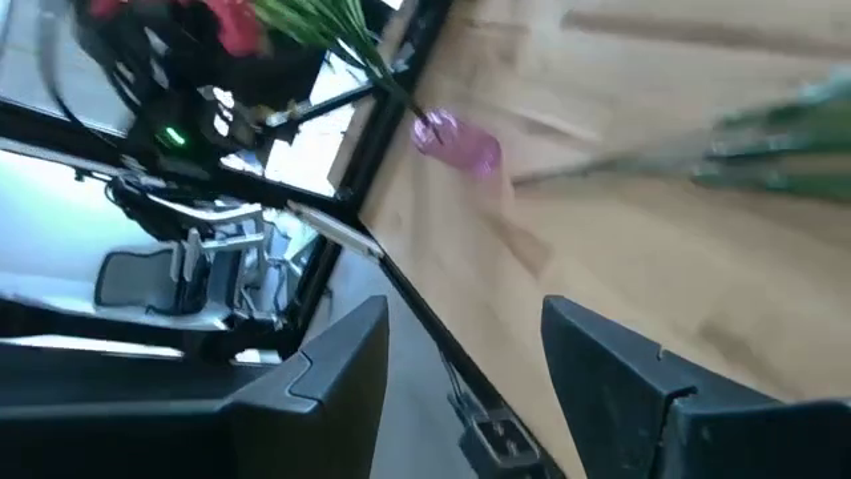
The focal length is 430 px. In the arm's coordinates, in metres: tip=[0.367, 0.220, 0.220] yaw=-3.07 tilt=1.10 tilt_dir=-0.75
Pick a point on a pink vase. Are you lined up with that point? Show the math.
Pink vase: pixel (450, 140)
Going straight down, the gripper lands at: (780, 362)
Offset right in the picture: about -0.222 m
Offset up in the picture: about 0.238 m
Picture right, in the arm's axes = (cos(yaw), sin(yaw)) = (cos(-3.07), sin(-3.07)) = (-0.997, -0.072)
Picture up, in the arm's axes = (-sin(yaw), cos(yaw)) = (0.072, -0.997)
Move = offset right * picture right + offset up * picture up = -0.222 * (-0.997, -0.072) + 0.238 * (0.072, -0.997) = (0.238, -0.221) m
New position = tip + move = (0.367, 0.220) + (0.238, -0.221) = (0.605, -0.001) m
Distance to move = sqrt(0.238^2 + (-0.221)^2) = 0.325 m
Lined up (within 0.02 m)? 0.325 >= 0.02, so no
